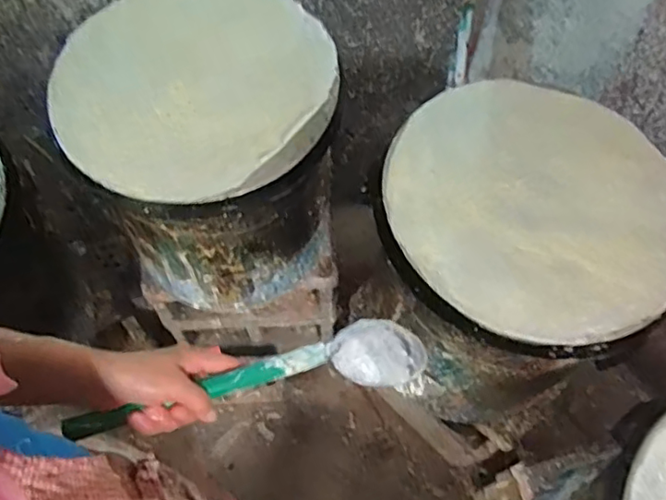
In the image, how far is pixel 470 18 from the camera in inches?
59.25

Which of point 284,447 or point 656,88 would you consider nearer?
point 656,88

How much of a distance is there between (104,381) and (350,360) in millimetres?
237

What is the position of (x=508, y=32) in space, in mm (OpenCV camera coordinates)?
(384, -474, 1301)

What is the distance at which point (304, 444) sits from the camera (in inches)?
56.15

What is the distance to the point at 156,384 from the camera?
1.635 ft

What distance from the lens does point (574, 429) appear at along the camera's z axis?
144.4cm

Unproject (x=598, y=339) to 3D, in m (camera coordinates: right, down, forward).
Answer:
(0.296, 0.100, 0.664)

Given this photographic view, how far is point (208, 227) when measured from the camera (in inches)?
32.32

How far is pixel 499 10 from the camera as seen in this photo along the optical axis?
1296mm

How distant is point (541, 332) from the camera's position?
26.04 inches

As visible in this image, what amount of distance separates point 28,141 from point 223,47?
66.9cm

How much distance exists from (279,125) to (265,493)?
944 mm

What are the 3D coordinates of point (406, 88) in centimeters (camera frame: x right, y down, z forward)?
(17.4, -38.3, 141.1)

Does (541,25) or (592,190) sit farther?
(541,25)

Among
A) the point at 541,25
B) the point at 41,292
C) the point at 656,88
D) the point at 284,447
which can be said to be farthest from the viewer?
the point at 284,447

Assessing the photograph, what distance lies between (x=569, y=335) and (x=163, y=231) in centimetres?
54.4

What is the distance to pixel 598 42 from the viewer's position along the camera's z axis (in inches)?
43.63

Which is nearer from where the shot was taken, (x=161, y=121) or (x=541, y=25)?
(x=161, y=121)

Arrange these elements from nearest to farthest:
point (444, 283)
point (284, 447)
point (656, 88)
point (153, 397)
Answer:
point (153, 397)
point (444, 283)
point (656, 88)
point (284, 447)

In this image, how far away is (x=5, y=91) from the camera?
3.778ft

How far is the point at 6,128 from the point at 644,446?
126.1cm

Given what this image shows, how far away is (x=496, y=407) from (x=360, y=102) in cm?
78.8
